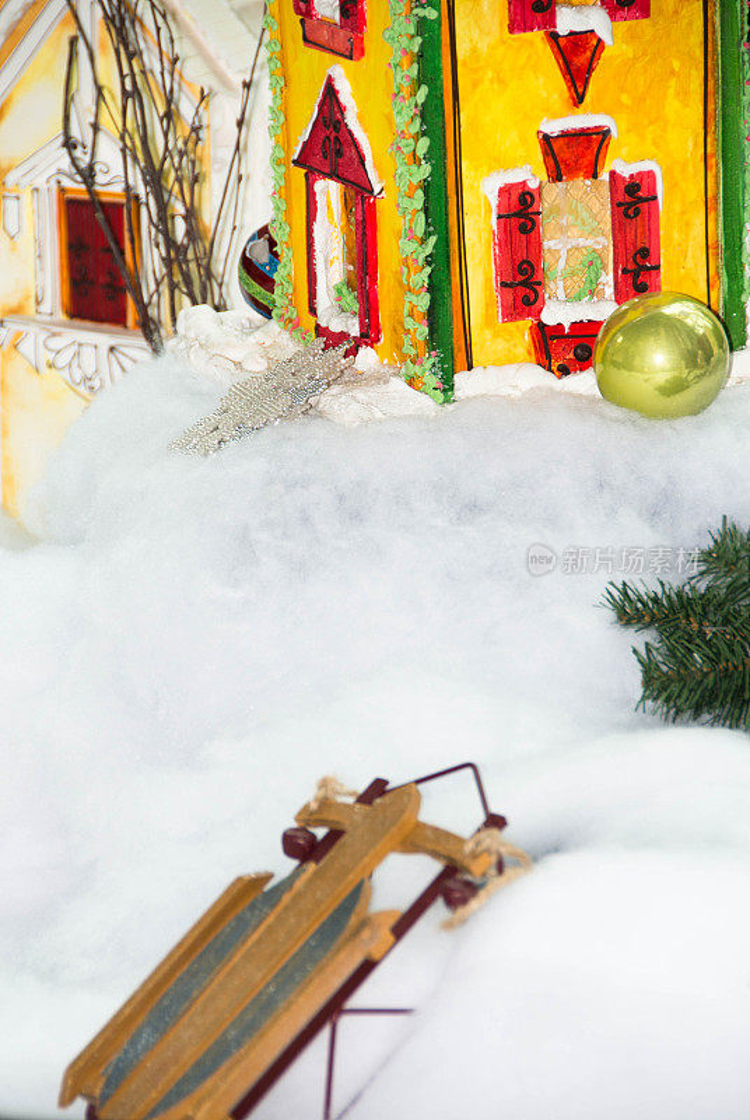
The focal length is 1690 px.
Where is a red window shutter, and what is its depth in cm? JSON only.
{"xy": [518, 251], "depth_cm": 85.5}
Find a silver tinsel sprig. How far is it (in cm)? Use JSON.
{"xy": [267, 398], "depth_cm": 87.2}
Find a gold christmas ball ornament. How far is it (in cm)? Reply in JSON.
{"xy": [662, 356], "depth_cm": 77.2}
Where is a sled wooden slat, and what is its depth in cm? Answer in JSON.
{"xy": [156, 989], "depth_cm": 57.2}
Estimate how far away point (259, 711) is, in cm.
70.1
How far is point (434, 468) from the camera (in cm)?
78.1
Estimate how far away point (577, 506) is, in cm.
75.3
